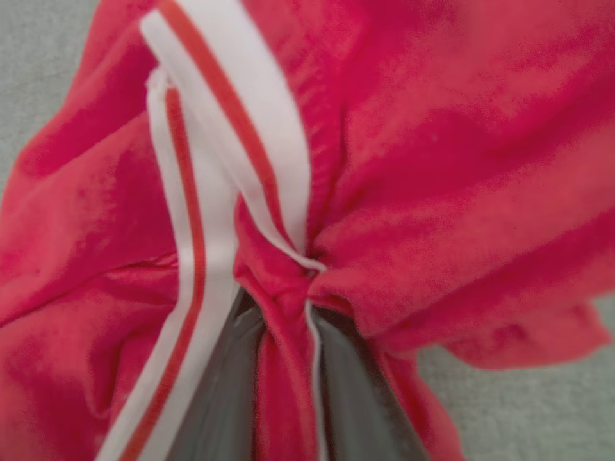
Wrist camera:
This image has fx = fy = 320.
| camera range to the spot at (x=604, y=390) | 88 mm |
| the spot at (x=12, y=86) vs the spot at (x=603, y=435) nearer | the spot at (x=603, y=435) |
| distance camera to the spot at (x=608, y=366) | 89 mm |
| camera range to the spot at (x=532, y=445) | 89 mm |
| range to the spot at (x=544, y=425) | 89 mm |
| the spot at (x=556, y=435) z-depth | 88 mm |
